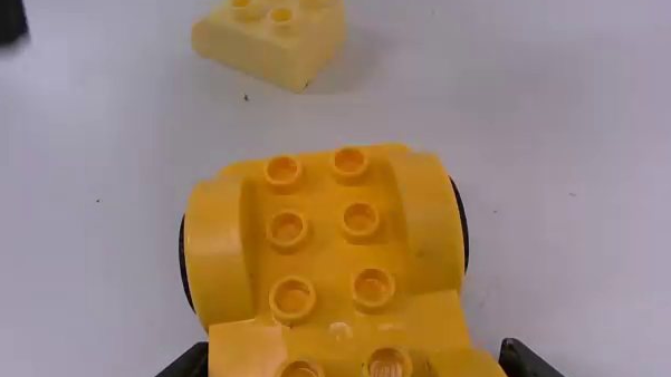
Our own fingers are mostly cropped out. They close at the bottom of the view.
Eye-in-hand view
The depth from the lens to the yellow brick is fourteen centimetres.
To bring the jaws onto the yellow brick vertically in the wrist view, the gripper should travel six centimetres up.
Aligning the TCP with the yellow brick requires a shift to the left.
